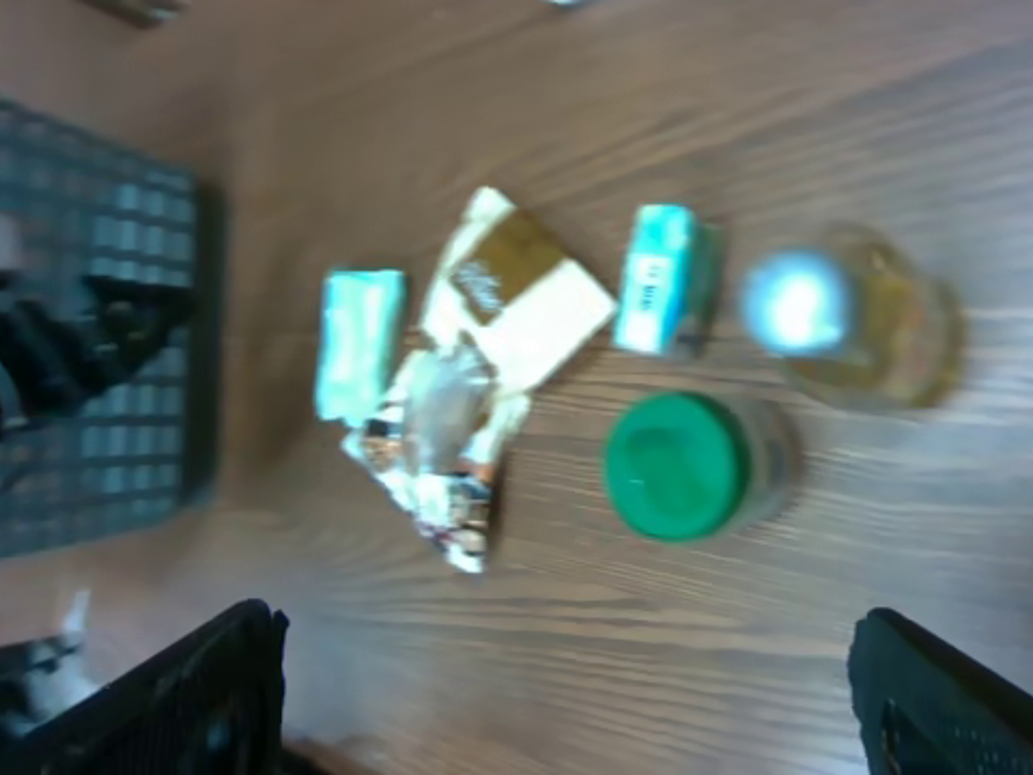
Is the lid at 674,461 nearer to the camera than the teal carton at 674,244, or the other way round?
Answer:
the lid
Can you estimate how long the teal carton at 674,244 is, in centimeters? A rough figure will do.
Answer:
7 centimeters
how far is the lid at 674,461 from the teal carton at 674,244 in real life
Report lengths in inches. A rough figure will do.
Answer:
4 inches
